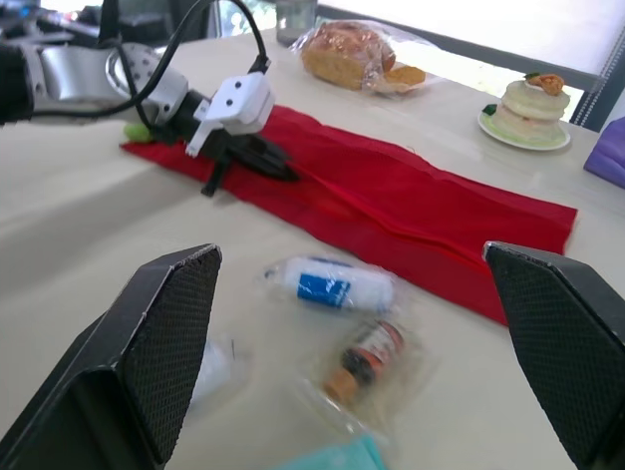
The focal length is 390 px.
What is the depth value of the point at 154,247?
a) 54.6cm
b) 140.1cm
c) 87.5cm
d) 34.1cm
d

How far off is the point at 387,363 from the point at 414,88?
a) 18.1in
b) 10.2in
a

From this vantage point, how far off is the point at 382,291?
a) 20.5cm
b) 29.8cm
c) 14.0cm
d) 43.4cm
b

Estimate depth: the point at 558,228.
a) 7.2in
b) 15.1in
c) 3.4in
b

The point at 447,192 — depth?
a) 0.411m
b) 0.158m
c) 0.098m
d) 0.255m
a

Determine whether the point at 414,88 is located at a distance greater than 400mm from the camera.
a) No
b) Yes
b

